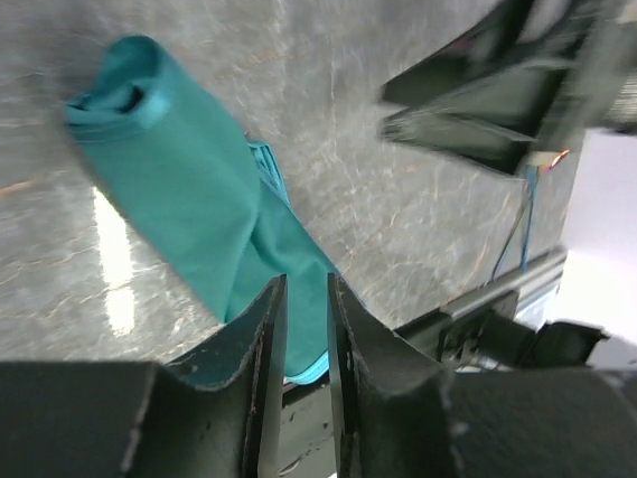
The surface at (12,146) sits 18.7 cm from the camera.
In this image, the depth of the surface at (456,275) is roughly 51.4 cm.
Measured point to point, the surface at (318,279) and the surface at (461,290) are 29.5 cm apart.
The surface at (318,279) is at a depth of 29.8 cm.
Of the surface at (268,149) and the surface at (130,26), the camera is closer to the surface at (130,26).
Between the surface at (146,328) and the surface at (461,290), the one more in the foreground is the surface at (146,328).
